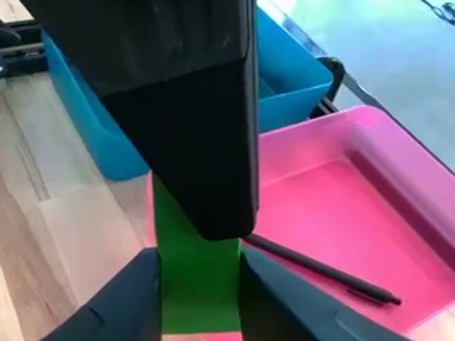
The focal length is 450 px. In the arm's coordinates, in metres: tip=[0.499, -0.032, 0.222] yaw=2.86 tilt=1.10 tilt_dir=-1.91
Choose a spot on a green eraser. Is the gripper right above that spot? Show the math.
Green eraser: at (198, 260)
Where the gripper would land: (205, 265)
Gap right in the image ≈ -0.003 m
Gap up in the image ≈ -0.004 m
Image right, in the arm's axes = (cos(yaw), sin(yaw)) = (cos(2.86), sin(2.86)) = (-0.961, 0.278)
Image up, in the arm's axes = (-sin(yaw), cos(yaw)) = (-0.278, -0.961)
Move = gap right × image right + gap up × image up = -0.003 × (-0.961, 0.278) + (-0.004) × (-0.278, -0.961) = (0.004, 0.003) m
New position = tip + move = (0.499, -0.032) + (0.004, 0.003) = (0.503, -0.029) m
Distance to move = √(0.004² + 0.003²) = 0.005 m
Lined up (within 0.02 m)? 0.005 < 0.02, so yes
